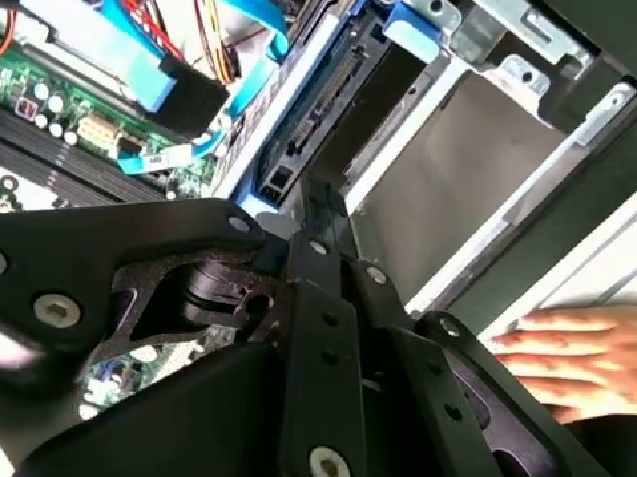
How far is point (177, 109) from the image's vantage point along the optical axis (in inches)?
4.24

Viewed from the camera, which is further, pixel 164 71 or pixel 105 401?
pixel 105 401

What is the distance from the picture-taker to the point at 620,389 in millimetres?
398

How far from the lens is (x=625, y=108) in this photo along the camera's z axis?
15.8 cm

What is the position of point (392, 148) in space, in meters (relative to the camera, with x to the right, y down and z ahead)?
(0.024, -0.029, 0.175)

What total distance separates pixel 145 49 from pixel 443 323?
0.088 meters

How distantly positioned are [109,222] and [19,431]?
3.9 cm

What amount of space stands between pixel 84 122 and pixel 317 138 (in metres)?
0.180

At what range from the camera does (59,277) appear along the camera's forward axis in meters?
0.074

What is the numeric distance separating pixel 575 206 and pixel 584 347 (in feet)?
0.921

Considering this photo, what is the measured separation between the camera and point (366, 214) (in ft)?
1.095

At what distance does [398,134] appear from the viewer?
6.80 inches

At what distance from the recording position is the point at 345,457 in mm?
67

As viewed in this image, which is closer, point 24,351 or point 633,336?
point 24,351

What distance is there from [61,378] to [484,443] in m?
0.064

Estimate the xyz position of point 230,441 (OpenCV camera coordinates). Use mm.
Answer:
(-12, 27, 69)

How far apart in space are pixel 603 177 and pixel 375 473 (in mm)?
127

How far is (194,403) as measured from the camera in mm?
72

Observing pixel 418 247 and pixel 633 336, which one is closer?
pixel 418 247

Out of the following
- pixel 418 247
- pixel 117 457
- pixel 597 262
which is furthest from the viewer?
pixel 597 262

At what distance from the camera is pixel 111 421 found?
0.206 feet

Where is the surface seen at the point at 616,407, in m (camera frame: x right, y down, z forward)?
(0.222, 0.126, 0.402)

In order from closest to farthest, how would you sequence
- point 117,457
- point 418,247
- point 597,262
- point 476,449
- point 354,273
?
point 117,457 → point 476,449 → point 354,273 → point 418,247 → point 597,262
